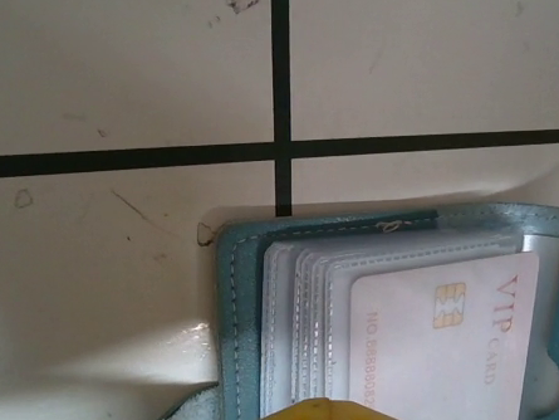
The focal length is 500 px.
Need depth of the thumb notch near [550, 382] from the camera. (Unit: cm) Around 13.7 centimetres.
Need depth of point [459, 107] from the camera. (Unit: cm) Around 12.5 centimetres.
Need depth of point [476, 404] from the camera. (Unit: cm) Around 13.0 centimetres.
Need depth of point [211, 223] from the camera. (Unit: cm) Around 11.0 centimetres.
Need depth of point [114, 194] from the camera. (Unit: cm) Around 10.2 centimetres.
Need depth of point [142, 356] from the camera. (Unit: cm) Around 11.2 centimetres.
